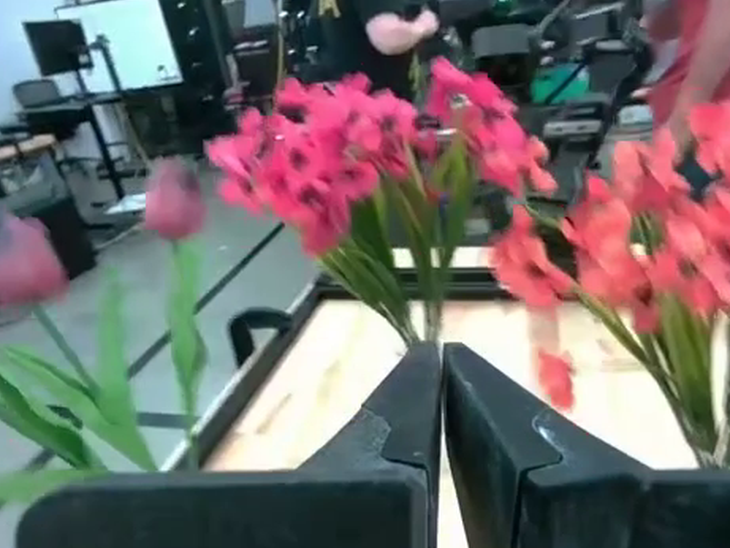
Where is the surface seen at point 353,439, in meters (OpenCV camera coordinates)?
(-0.001, 0.021, 0.065)

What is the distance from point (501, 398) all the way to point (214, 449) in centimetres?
54.6

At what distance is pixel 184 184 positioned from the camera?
29.2 centimetres

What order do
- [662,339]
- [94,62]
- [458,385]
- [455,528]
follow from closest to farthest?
[458,385] < [662,339] < [455,528] < [94,62]

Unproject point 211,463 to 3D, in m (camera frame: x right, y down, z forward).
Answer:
(-0.161, 0.199, 0.545)

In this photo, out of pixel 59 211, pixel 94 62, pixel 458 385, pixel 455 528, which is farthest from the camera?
pixel 94 62

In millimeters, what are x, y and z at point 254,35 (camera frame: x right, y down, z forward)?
(-921, -1990, 4334)

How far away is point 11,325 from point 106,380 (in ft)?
10.367

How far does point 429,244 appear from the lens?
345 mm

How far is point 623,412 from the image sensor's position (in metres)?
0.514

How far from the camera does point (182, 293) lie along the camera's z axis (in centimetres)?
29.0

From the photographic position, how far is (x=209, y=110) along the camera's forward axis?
16.417ft

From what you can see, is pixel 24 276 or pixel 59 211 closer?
pixel 24 276

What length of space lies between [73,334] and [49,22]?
2.157m

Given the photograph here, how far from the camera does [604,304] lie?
0.252 meters

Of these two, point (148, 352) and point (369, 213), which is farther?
point (148, 352)

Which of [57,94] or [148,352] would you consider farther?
[57,94]

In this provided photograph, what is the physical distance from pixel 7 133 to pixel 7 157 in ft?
1.148

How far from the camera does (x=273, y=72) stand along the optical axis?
4214 mm

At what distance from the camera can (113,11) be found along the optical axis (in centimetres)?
465.5

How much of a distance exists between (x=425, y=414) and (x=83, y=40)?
14.383ft

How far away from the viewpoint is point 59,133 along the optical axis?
3.812m

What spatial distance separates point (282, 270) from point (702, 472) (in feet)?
10.081
